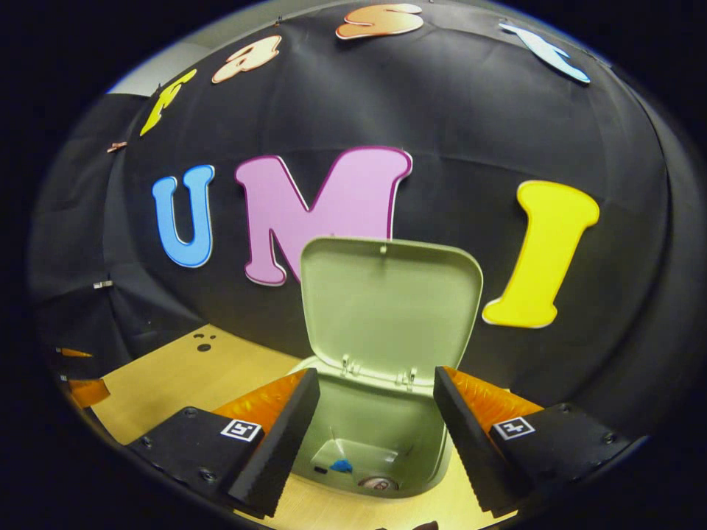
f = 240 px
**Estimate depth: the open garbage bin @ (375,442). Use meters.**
approximately 0.342 meters

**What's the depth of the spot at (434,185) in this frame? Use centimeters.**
approximately 32.4 centimeters

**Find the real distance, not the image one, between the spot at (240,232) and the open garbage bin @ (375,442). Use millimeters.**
approximately 576 millimeters

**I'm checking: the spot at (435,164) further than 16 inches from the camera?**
no

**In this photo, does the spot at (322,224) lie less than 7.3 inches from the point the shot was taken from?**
no

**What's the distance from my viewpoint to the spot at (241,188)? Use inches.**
approximately 17.3 inches

